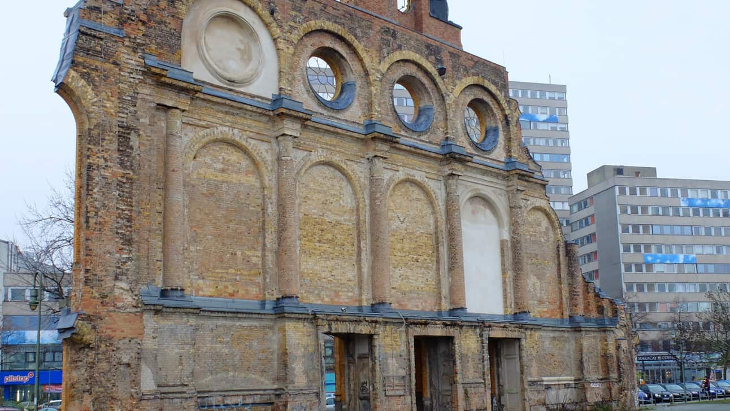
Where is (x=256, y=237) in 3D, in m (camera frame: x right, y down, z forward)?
(-3.04, 0.89, 22.41)

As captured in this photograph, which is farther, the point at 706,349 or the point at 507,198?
the point at 706,349

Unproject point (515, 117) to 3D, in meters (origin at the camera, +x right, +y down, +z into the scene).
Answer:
(6.03, -3.53, 32.22)

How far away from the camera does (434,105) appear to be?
95.3ft

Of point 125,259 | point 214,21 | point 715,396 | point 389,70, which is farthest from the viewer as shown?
point 715,396

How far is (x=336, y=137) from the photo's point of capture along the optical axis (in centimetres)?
2516

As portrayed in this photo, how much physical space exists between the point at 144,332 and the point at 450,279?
11.9 m

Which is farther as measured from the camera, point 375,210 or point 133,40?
point 375,210

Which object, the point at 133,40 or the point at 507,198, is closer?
the point at 133,40

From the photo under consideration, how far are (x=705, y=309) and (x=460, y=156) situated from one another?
56404 millimetres

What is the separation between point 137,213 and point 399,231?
9.74 m

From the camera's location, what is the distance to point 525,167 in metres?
31.5

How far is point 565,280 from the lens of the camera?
107 feet

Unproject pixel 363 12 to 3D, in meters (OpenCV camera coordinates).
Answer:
(-0.07, -6.42, 26.67)

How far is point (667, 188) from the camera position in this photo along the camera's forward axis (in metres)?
78.4

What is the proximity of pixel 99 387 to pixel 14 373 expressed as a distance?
49476 mm

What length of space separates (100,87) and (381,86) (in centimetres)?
1040

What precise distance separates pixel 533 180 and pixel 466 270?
5688 millimetres

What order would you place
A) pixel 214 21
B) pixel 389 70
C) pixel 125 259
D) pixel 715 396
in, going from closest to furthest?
pixel 125 259 → pixel 214 21 → pixel 389 70 → pixel 715 396

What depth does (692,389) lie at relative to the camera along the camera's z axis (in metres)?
50.7

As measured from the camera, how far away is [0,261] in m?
67.6

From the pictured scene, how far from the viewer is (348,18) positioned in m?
26.2

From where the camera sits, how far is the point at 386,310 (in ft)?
81.4
